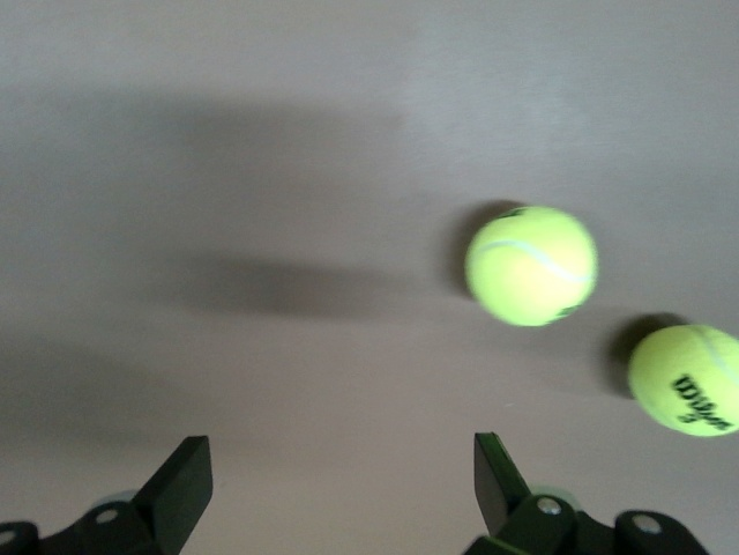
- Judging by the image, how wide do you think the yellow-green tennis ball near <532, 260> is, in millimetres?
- Around 68 millimetres
